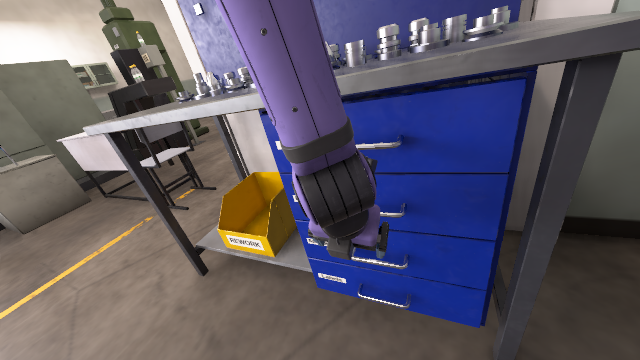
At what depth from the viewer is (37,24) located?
5305 millimetres

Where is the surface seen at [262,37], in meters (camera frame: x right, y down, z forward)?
(-0.036, -0.090, 0.144)

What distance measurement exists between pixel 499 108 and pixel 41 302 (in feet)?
7.696

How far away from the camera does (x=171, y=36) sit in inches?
314.94

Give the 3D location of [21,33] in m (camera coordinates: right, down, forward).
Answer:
(-6.656, -3.267, 5.102)

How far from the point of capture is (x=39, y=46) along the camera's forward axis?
533.7 cm

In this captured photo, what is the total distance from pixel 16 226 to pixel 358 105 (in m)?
3.637

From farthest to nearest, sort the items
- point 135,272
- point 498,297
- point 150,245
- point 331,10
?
point 150,245
point 135,272
point 331,10
point 498,297

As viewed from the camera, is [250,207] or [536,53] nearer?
[536,53]

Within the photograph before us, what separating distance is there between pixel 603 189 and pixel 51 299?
9.266ft

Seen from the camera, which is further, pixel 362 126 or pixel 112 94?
pixel 112 94

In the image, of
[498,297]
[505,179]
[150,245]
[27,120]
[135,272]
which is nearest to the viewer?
[505,179]

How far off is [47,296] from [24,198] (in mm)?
1682

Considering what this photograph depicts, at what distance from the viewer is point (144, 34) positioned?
12.993ft

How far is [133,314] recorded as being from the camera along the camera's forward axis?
114.1 cm

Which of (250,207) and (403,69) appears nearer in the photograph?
(403,69)

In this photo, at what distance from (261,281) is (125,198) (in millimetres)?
2329

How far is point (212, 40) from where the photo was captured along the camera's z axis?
1.126m

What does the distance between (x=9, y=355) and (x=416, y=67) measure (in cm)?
204.6

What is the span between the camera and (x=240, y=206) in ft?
4.019

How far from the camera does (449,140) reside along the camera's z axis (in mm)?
407

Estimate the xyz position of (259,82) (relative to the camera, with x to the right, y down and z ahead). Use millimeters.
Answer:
(-44, -70, 165)

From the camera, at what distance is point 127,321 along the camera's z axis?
1111 mm
